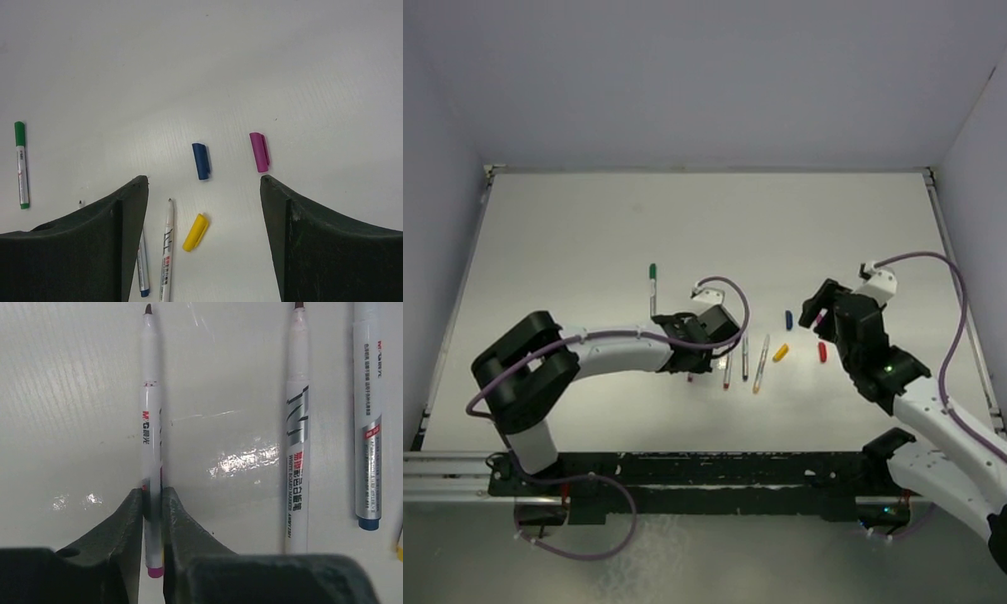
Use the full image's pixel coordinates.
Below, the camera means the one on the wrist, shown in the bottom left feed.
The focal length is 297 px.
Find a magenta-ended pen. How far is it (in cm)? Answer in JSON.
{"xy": [151, 403], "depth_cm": 13.0}
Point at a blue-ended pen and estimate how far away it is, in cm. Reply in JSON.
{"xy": [368, 410], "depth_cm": 12.8}
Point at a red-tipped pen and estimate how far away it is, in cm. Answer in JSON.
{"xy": [295, 433], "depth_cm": 13.2}
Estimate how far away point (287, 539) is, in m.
0.15
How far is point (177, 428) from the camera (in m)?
0.14
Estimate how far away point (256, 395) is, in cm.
13.2
